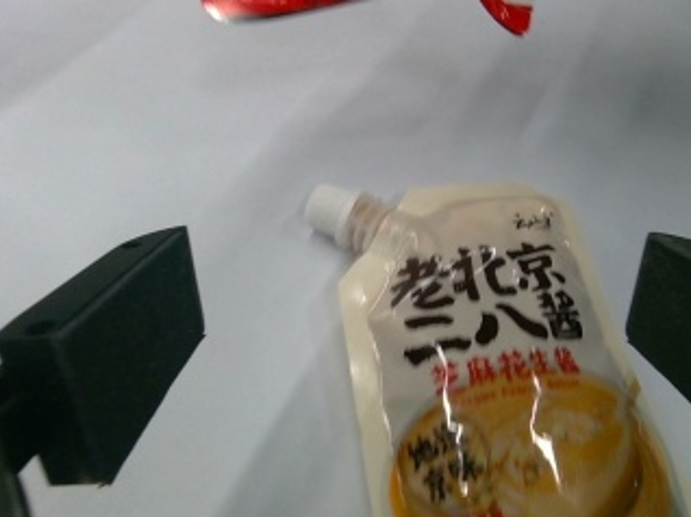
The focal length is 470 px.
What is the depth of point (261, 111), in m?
0.207
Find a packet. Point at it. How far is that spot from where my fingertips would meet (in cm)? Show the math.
Where the fingertips would meet: at (425, 287), depth: about 11.2 cm
Packet: at (505, 429), depth: about 12.3 cm
Ahead = object depth - fingertip depth = 12.3 - 11.2 = 1.1 cm
Right of the fingertips: about 2.2 cm
Down from the fingertips: about 3.8 cm
Total distance = sqrt(ahead^2 + right^2 + down^2) = sqrt(1.1^2 + 2.2^2 + 3.8^2) = 4.5 cm
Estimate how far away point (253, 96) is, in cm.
21.2
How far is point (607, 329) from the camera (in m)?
0.153
